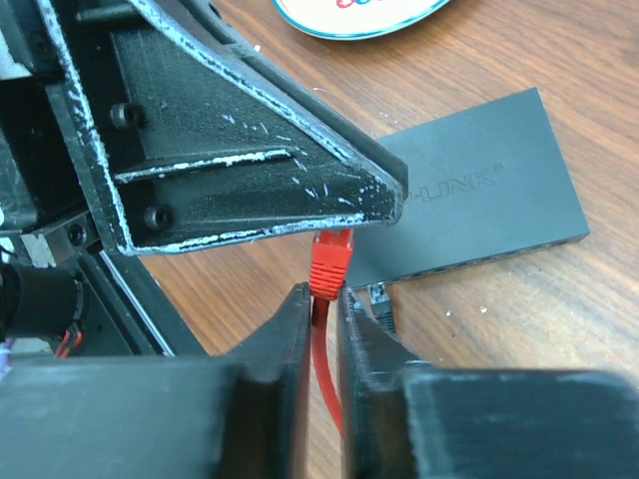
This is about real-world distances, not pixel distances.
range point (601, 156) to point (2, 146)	12 in
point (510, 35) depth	11 in
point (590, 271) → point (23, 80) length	11 in
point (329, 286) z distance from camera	5 in
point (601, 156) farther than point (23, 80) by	6 in
